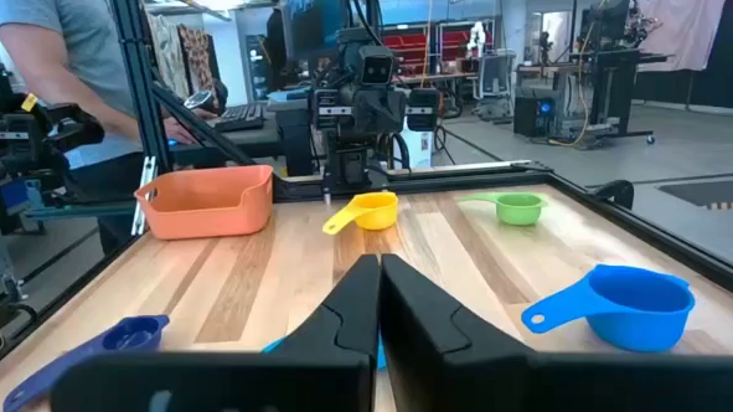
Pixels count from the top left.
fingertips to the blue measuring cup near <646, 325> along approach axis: 0.17 meters
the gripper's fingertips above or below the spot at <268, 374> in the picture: above
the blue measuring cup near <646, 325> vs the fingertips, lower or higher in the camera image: lower
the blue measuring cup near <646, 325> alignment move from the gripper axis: 0.23 meters to the right; 0.15 meters down
